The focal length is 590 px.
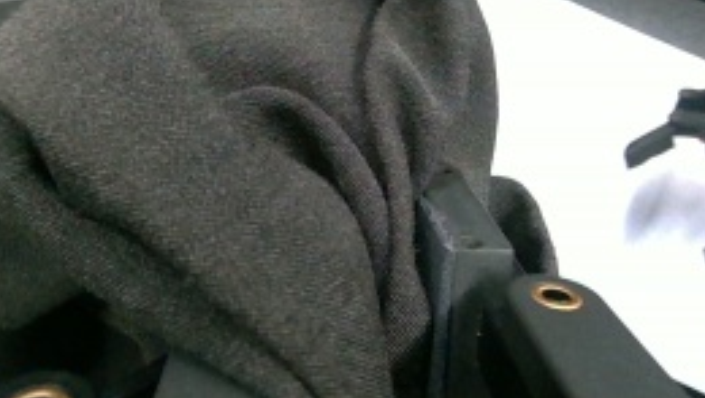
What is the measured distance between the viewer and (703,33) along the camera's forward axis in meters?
1.48

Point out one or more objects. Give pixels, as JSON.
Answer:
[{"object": "cloth", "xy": [210, 136]}]

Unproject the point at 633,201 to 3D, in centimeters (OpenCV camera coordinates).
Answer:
(24.2, 0.2, 52.9)

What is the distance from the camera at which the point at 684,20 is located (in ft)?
4.92

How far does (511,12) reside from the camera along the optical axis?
61.8cm

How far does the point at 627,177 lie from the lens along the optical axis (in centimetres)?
53.9

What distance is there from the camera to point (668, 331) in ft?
1.58

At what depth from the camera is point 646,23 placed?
148.1 centimetres

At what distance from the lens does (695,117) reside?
44.5 centimetres

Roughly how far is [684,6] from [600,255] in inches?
51.53

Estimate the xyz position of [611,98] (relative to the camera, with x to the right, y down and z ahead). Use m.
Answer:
(0.246, -0.097, 0.576)

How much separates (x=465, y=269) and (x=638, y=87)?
580 millimetres

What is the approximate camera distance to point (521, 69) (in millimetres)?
585

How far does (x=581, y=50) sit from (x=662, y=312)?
26.5 centimetres
